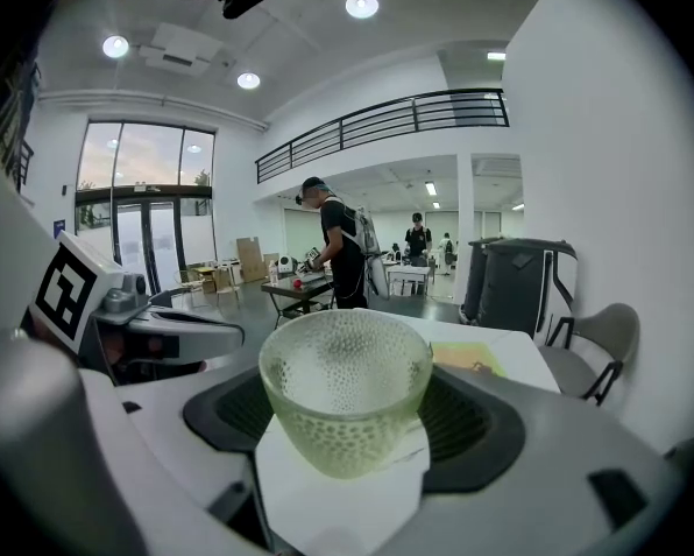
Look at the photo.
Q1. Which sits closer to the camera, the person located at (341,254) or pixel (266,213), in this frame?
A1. the person located at (341,254)

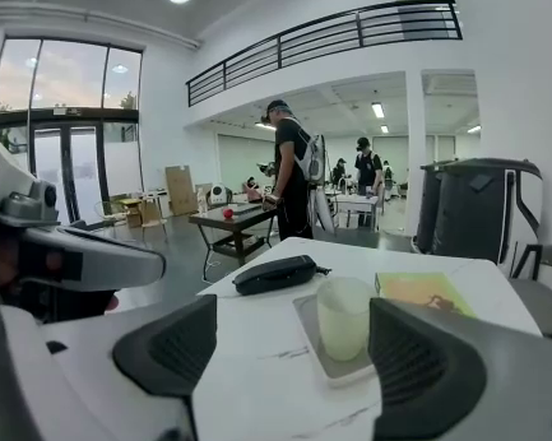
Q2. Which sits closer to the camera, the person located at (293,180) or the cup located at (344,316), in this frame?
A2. the cup

